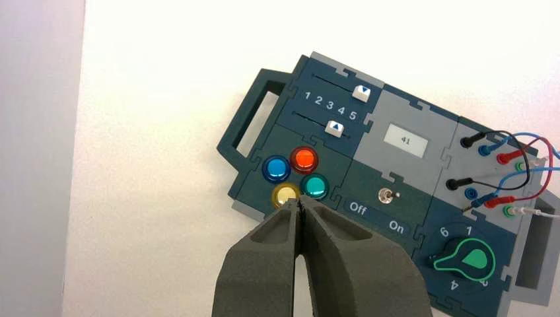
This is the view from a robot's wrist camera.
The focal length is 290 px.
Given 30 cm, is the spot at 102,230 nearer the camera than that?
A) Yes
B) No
B
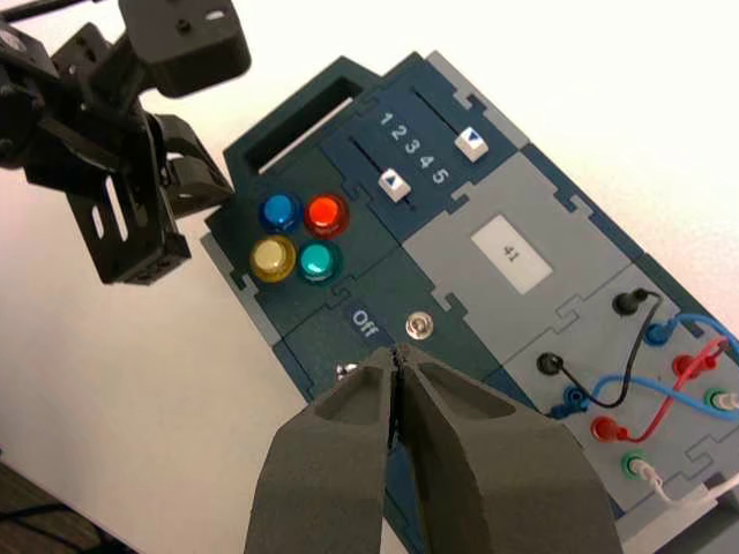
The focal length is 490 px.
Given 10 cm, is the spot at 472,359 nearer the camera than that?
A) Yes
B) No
B
